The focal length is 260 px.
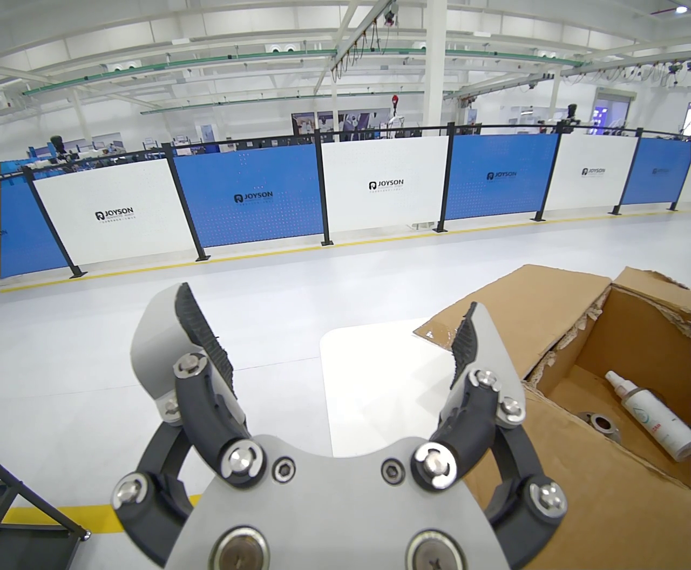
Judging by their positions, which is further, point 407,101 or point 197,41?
point 407,101

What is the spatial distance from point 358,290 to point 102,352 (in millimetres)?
1780

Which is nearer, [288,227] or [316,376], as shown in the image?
[316,376]

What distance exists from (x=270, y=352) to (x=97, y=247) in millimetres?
2545

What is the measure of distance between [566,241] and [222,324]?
134.73 inches

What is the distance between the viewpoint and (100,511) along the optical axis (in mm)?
828

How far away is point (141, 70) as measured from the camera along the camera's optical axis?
613.8cm

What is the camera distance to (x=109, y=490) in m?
0.90

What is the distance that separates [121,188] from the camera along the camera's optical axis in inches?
94.83

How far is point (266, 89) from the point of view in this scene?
26.891 feet

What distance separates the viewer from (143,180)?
241.1cm

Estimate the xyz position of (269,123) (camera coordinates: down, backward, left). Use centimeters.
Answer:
(-573.4, -868.0, 228.5)

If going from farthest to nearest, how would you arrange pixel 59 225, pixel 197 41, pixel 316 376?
pixel 197 41
pixel 59 225
pixel 316 376

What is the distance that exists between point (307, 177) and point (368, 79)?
8325 millimetres

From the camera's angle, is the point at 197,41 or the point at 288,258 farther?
the point at 197,41

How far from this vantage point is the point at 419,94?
859.9 cm

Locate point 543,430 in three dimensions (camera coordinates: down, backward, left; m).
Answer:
(0.113, -0.198, -0.169)

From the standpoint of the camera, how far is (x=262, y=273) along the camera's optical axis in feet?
7.80

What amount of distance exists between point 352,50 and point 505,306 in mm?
9298

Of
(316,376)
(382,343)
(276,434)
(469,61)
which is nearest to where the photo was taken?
(382,343)

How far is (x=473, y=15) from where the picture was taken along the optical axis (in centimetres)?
641.0

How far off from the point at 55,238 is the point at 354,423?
12.105 feet

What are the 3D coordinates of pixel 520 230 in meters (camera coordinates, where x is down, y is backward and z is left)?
(-0.719, -2.986, -2.191)
